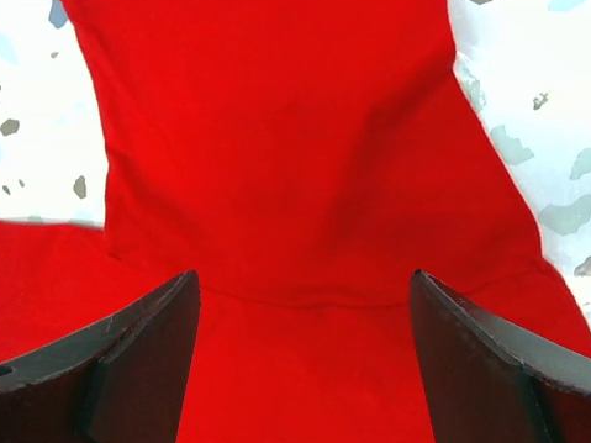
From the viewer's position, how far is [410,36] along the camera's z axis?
19.5cm

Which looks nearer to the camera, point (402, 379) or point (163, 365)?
point (163, 365)

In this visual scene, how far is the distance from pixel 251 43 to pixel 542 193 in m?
0.139

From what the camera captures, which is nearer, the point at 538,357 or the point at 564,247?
the point at 538,357

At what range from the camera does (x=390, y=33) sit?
197mm

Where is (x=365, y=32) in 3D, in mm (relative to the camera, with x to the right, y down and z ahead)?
(29, -78, 200)

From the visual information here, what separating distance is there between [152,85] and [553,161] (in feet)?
0.592

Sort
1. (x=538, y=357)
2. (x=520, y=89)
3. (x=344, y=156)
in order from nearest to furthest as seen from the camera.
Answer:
1. (x=538, y=357)
2. (x=520, y=89)
3. (x=344, y=156)

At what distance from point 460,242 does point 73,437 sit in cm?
17.3

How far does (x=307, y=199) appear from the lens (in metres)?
0.222

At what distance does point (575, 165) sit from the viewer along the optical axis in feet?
0.620

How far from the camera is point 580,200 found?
19.1cm

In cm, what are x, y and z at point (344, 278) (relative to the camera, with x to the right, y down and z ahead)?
(2.3, 2.6, 22.5)

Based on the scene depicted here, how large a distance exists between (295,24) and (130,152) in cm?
10.2

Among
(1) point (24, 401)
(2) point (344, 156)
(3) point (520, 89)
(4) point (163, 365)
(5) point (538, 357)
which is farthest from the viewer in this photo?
(2) point (344, 156)

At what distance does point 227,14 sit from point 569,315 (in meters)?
0.195

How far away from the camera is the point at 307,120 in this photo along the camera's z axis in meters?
0.215

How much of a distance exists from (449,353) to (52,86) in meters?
0.235

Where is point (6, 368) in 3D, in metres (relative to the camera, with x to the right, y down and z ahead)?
(-0.046, 0.024, 0.078)

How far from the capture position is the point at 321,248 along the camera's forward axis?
0.740ft

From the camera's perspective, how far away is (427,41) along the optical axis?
0.633ft

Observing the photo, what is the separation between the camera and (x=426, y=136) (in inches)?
7.95

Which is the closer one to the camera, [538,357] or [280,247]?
[538,357]
